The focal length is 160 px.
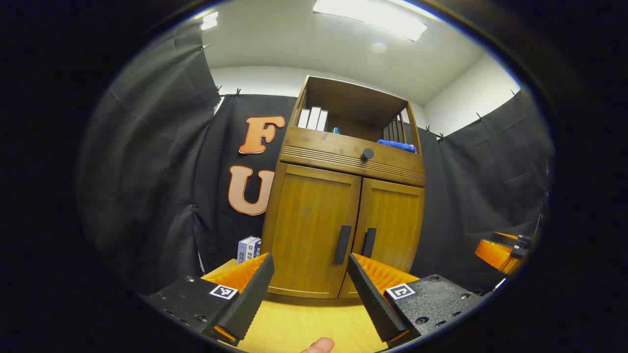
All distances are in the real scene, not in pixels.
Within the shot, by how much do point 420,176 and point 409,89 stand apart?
231.6cm

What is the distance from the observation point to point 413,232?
45.1cm

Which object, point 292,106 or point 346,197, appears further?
point 292,106

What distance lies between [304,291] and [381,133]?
1075 mm

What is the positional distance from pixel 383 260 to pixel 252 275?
0.498 m

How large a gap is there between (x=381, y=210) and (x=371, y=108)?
2.264ft

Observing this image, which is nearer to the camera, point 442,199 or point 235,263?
point 235,263

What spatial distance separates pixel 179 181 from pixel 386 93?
1.314 m

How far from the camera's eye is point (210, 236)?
841 millimetres

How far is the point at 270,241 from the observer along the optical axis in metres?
0.427

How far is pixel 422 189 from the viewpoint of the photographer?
49.1 centimetres

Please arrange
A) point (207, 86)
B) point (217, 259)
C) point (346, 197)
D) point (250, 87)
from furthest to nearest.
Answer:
point (250, 87)
point (217, 259)
point (207, 86)
point (346, 197)

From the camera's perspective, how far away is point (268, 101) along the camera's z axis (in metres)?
1.004

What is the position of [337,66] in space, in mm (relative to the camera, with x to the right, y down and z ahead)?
(368, -1821, 1649)

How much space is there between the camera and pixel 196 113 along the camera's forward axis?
2.373 ft

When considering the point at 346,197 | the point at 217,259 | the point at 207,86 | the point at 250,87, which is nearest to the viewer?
the point at 346,197

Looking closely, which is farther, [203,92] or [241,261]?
[203,92]

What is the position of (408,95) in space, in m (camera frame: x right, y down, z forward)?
(1.587, -1.566, 1.847)

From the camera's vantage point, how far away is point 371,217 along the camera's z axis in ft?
1.506

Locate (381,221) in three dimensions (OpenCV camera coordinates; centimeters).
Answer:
(22.6, 15.4, 45.9)

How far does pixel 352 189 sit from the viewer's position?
47.9 cm

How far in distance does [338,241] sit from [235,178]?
0.764m

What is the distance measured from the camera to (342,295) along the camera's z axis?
0.399 meters
